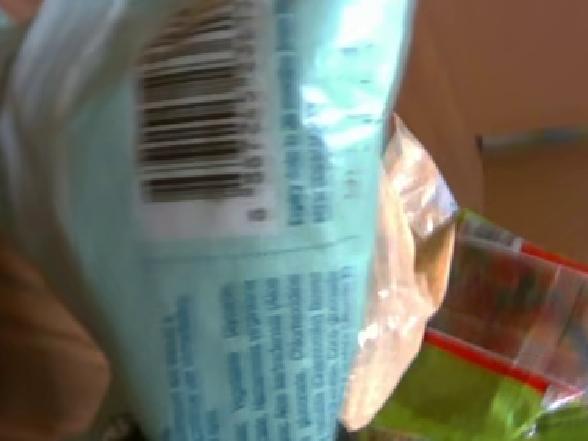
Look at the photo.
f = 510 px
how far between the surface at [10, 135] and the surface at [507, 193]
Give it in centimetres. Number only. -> 81.9
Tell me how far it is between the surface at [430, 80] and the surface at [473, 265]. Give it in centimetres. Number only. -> 34.0
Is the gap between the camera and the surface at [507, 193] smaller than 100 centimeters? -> Yes.
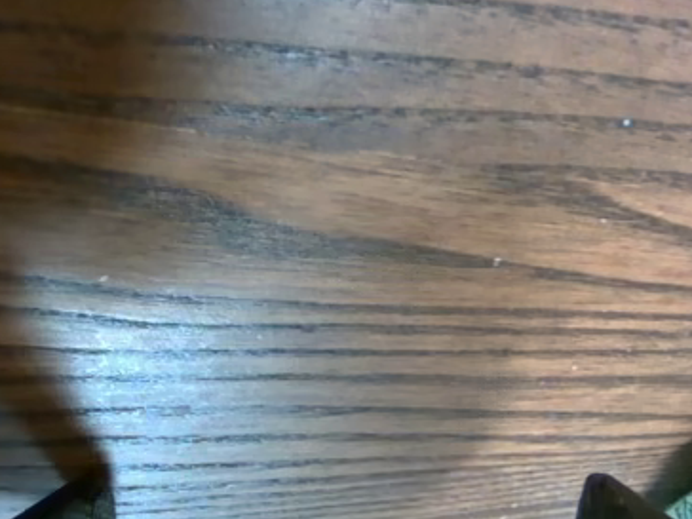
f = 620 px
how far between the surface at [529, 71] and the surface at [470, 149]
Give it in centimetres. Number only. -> 1.3
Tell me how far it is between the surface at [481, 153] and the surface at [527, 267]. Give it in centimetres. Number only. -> 2.3
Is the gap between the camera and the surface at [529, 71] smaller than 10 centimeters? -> Yes.
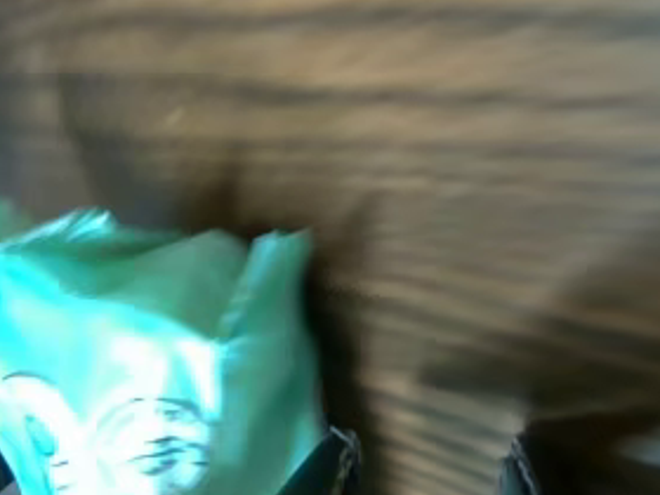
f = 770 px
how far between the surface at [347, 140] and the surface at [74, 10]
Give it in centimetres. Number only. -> 5.9
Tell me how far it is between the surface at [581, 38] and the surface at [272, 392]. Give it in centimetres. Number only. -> 5.9
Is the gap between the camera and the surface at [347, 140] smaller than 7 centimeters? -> No.
